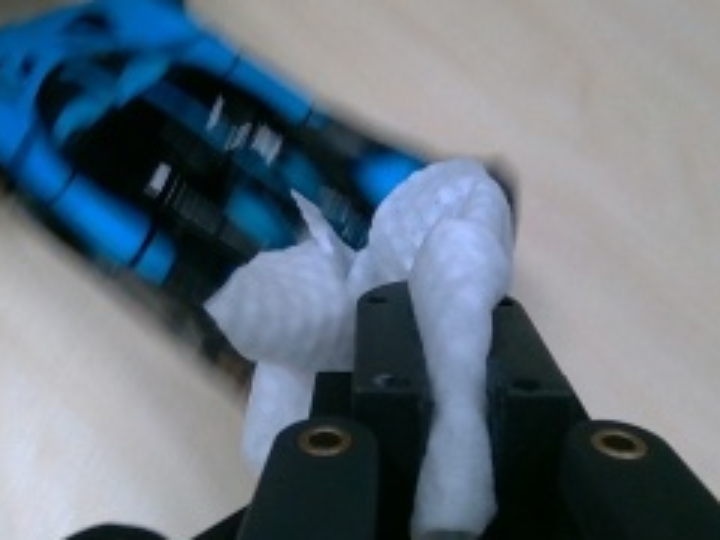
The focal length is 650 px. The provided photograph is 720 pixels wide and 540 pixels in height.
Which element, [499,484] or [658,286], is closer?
[499,484]

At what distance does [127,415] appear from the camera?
0.141 metres

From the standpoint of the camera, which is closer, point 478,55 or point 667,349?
point 667,349

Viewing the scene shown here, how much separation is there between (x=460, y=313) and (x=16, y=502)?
0.103 meters

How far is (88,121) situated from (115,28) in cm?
3.1

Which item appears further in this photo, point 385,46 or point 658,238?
point 385,46

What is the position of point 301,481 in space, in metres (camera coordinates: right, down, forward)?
(-0.006, 0.020, 0.061)

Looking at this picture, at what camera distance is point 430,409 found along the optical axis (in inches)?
3.00

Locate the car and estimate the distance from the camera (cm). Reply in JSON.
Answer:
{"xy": [169, 178], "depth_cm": 14.9}

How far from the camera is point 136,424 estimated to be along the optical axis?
140mm

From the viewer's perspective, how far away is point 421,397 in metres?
0.072

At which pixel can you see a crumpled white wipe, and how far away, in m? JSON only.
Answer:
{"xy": [430, 280], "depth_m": 0.088}

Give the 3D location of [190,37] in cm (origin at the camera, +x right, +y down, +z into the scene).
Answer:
(-4.3, -5.8, 16.6)

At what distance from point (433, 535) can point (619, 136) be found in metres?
0.157

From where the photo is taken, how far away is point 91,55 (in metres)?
0.163

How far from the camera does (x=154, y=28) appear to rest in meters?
0.168

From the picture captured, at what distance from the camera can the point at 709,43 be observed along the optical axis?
21.8cm

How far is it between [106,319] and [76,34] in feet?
0.243

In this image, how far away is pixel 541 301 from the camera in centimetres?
16.2
